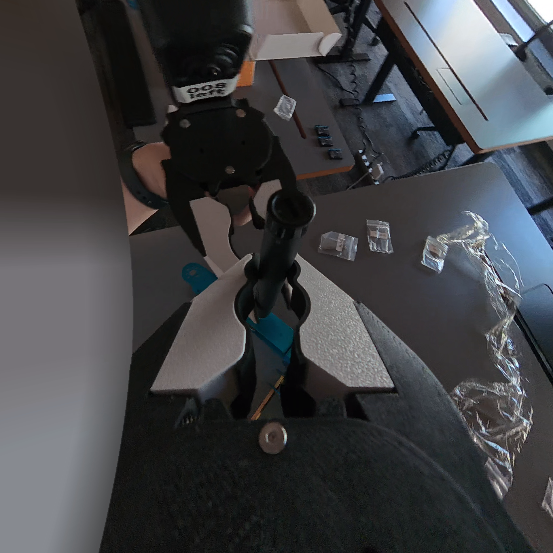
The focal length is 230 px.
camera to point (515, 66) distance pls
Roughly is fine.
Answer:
about 139 cm
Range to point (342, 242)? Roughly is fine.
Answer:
about 38 cm
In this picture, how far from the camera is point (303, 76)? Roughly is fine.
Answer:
about 100 cm
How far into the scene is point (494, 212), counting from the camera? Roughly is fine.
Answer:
about 46 cm
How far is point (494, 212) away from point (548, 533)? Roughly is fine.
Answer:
about 50 cm
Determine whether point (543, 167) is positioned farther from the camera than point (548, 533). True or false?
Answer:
true
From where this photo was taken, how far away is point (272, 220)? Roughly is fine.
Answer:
about 8 cm
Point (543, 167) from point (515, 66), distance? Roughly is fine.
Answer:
about 143 cm
